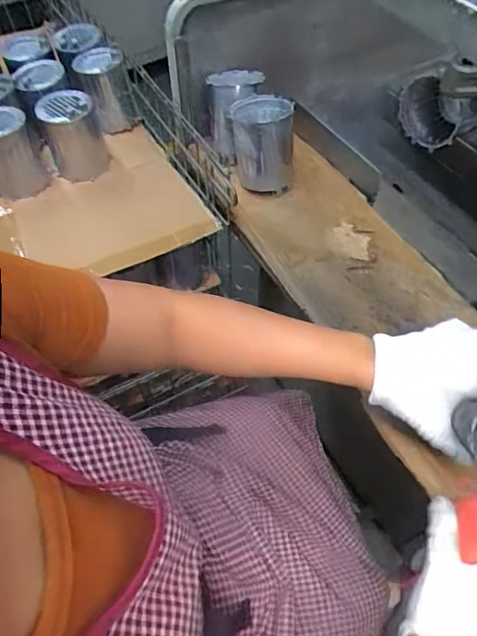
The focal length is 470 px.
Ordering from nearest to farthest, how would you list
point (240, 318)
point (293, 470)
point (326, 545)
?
point (240, 318)
point (326, 545)
point (293, 470)

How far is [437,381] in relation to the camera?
1.435ft

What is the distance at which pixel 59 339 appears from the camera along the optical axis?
36.0 centimetres

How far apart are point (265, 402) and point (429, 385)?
1.147 ft

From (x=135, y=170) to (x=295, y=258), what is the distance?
14.11 inches

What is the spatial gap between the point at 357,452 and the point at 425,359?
2.417 feet

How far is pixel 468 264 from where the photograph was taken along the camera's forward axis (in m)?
0.620

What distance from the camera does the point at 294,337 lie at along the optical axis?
18.29 inches

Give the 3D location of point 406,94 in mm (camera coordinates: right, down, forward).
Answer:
(233, -311, 651)

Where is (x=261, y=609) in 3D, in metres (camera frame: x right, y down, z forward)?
(0.025, 0.319, 0.514)

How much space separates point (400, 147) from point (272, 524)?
531mm

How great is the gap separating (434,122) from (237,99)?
297mm

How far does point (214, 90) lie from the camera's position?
0.735 metres

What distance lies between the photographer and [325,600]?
1.825 feet

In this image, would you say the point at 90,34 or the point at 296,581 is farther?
the point at 90,34

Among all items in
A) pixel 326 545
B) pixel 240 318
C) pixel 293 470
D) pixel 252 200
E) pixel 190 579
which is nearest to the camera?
pixel 190 579

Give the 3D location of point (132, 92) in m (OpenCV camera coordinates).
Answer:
(-0.193, -0.409, 0.852)

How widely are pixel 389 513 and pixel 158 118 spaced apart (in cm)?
97.9

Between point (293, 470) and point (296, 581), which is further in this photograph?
point (293, 470)

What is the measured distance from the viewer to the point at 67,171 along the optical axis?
801 mm

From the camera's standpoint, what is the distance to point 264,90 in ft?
2.430

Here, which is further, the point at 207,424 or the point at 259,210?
the point at 259,210

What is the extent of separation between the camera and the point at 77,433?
31.6 cm
